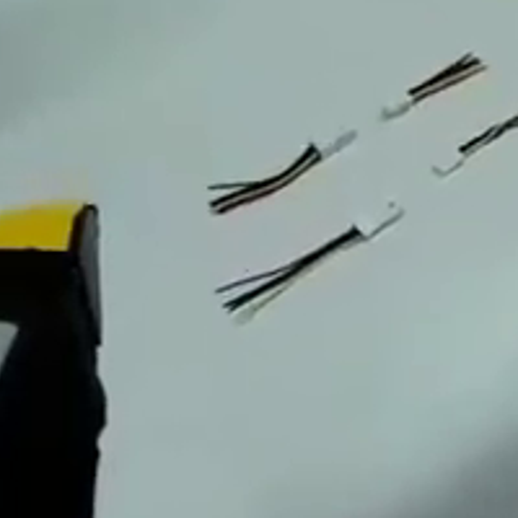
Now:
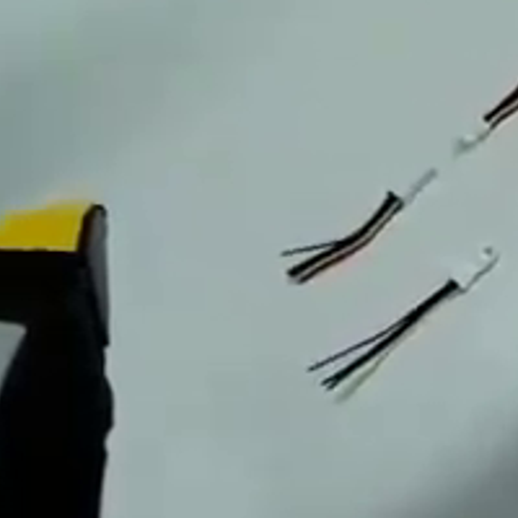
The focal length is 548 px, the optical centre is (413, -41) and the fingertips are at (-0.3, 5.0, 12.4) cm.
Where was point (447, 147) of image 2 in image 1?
[371, 113]
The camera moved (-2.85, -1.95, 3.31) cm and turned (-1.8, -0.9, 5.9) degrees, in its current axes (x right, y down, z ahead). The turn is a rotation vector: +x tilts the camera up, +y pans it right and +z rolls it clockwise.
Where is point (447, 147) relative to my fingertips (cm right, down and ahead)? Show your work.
Match in image 1: (371, 113)
Lens distortion: small
Without the rotation = (371, 113) rotated by (1.8, 0.9, -5.9) degrees = (395, 98)
Parallax in x = 395 - 447 = -52 px
Pixels from centre = 395 - 413 = -18 px
Depth = (focal length · move right - pixels from centre · move ahead) / parallax = (548 · (-2.85) - (-18) · 3.31) / (-52) = (-1561.8 - (-59.58)) / (-52) = -1502.22 / (-52) = 28.9 cm
Right of the camera ≈ 1.9 cm
Down from the camera ≈ 10.3 cm
From the fingertips = (right, down, depth) - fingertips = (1.9, 10.3, 28.9) - (-0.3, 5.0, 12.4) = (2.2, 5.3, 16.5) cm
Between the fingers? no
